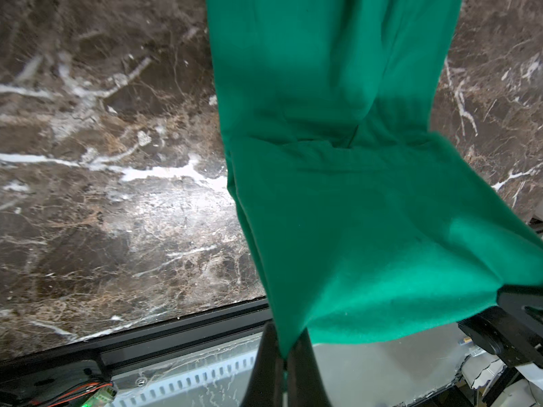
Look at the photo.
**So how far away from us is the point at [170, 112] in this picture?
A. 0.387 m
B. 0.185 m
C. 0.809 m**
B

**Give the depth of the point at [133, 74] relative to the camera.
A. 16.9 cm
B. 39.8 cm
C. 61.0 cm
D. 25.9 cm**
A

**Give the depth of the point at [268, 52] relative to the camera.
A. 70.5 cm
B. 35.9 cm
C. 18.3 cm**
C

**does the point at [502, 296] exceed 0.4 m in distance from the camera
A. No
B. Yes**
A

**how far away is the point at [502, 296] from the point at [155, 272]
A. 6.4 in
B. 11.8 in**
B

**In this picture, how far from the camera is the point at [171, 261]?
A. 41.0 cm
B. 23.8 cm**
B

